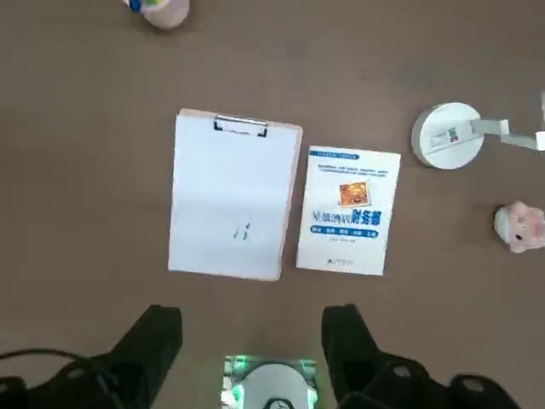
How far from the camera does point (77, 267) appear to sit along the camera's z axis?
65.3 centimetres

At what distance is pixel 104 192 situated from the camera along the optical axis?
0.620m

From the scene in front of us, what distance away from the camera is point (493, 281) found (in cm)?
69.1

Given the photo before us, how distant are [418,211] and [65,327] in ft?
2.506

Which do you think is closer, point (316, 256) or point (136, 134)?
point (136, 134)

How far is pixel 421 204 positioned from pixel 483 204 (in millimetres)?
126

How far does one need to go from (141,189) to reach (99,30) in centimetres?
28.0

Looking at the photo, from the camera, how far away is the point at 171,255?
2.138ft

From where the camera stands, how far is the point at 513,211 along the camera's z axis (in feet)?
1.978

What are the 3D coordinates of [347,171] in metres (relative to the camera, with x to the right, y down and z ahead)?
(0.135, -0.067, 0.611)

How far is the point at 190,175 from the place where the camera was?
2.011ft

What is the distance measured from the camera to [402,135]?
0.613 m

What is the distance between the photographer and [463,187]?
2.101 ft

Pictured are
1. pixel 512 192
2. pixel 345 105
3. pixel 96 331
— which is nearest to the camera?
pixel 345 105

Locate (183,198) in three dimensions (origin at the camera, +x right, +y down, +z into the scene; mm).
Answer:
(-174, -17, 624)

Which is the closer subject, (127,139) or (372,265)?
(127,139)

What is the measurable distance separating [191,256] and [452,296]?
55.3cm

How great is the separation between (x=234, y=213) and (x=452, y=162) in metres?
0.411

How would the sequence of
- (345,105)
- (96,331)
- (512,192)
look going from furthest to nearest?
(96,331) → (512,192) → (345,105)

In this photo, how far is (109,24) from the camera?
55.3 centimetres

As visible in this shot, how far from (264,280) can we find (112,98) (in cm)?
44.4

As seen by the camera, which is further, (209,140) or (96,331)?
(96,331)

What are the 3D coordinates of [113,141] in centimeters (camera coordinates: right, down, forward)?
(-29.5, -12.1, 59.8)
